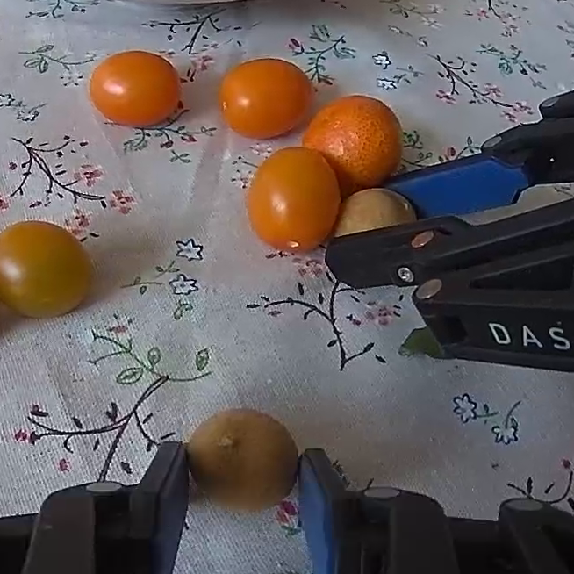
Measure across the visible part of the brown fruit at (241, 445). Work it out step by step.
Real size ≈ 2.5 cm
Opposite edges: (232, 409), (258, 512)
Size in the image = sqrt((258 - 232)^2 + (512 - 409)^2) = 106 px
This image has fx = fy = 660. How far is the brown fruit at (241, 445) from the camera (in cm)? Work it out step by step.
Depth = focal length * real size / size in the image = 660 * 2.5 / 106 = 15.6 cm
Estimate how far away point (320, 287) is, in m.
0.211
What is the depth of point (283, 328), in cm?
20.1
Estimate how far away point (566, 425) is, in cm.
18.5
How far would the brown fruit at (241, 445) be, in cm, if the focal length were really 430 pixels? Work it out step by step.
Depth = focal length * real size / size in the image = 430 * 2.5 / 106 = 10.1 cm
